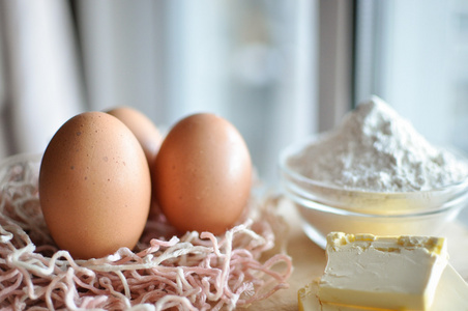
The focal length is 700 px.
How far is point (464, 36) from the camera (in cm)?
40.7
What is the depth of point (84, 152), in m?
0.27
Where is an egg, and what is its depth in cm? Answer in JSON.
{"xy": [94, 186], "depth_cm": 27.3}
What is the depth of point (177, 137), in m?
0.30
